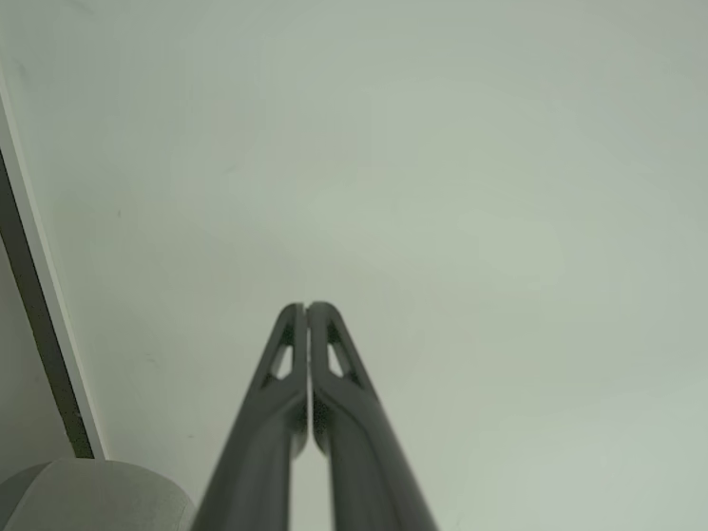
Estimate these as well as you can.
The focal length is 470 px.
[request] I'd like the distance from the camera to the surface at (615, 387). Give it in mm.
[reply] around 880 mm
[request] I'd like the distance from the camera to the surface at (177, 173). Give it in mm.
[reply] around 650 mm
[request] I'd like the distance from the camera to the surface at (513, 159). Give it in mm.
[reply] around 680 mm
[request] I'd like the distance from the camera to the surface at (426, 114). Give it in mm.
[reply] around 643 mm
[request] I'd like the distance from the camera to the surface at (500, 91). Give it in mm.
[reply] around 638 mm
